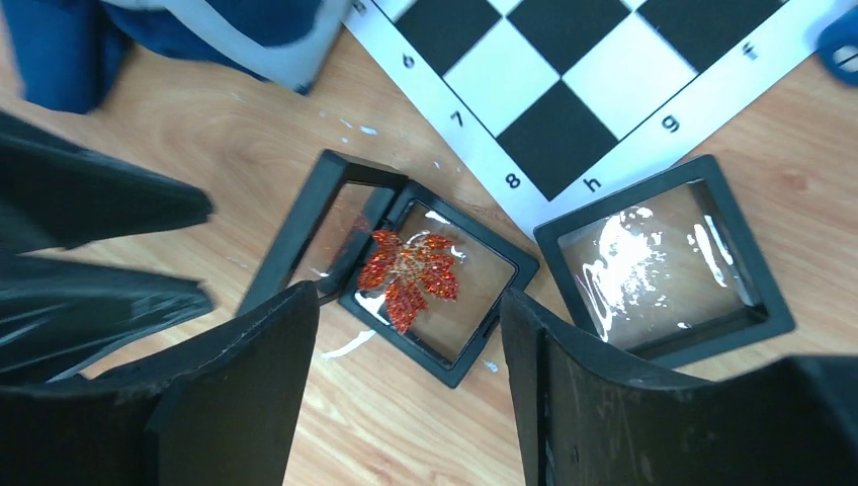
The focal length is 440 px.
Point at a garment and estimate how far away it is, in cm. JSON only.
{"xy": [266, 37], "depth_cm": 18.8}
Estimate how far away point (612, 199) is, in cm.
16.7
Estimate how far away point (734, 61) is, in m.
0.165
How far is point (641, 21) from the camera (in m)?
0.173
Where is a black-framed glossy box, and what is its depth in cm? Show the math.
Location: (660, 267)
Opposite edges: (625, 190), (700, 359)
Apparent span = sqrt((700 - 625)^2 + (359 - 190)^2) = 185 px
Real span ≈ 6.9 cm
Depth = focal length * real span / apparent span = 440 * 6.9 / 185 = 16.4 cm
